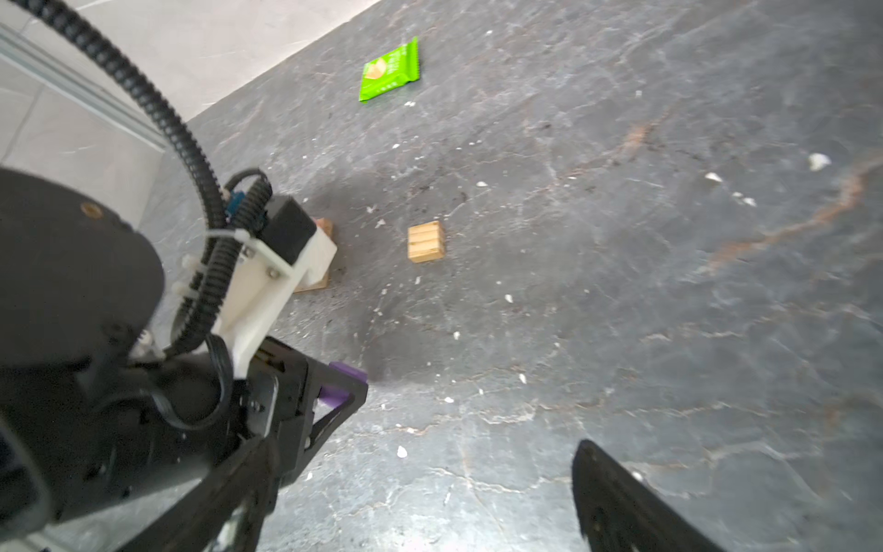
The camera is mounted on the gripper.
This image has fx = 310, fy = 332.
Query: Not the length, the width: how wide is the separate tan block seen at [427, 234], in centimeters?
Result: I'd put it at 3.4 cm.
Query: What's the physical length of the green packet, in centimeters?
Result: Somewhere around 7.9 cm.
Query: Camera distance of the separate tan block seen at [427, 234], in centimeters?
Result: Its depth is about 27.7 cm.
